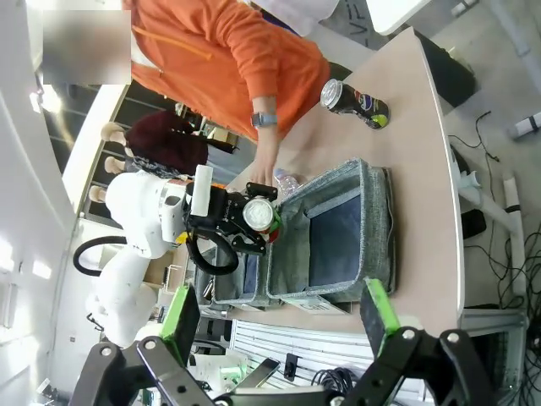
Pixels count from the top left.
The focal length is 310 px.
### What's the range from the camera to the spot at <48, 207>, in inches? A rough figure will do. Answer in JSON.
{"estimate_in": 140}

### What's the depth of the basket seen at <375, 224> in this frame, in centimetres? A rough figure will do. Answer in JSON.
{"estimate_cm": 44}

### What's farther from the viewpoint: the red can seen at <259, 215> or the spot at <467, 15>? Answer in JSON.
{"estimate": "spot at <467, 15>"}

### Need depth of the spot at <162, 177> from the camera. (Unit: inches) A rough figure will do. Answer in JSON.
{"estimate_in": 99}

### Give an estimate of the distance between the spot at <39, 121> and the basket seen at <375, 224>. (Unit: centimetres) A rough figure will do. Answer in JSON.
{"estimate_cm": 351}

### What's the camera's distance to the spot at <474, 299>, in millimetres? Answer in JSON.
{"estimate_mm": 1002}

